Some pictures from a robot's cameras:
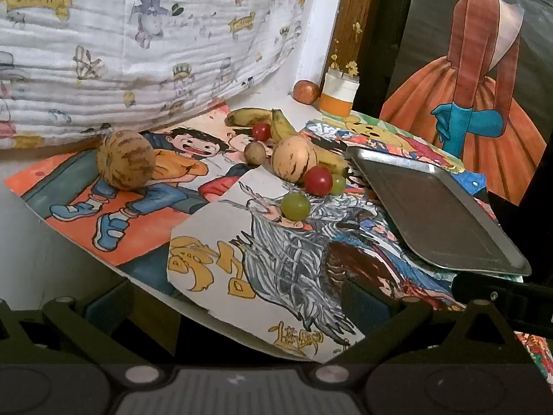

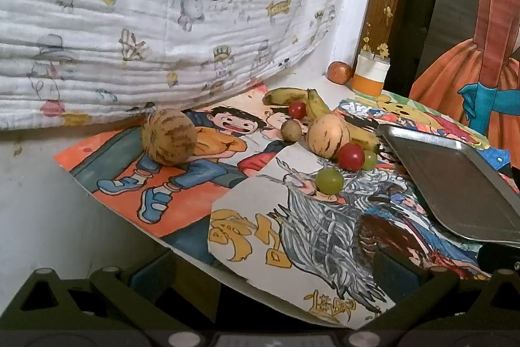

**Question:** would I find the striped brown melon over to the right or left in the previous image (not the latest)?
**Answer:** Left

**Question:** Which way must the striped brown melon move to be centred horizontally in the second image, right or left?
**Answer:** Right

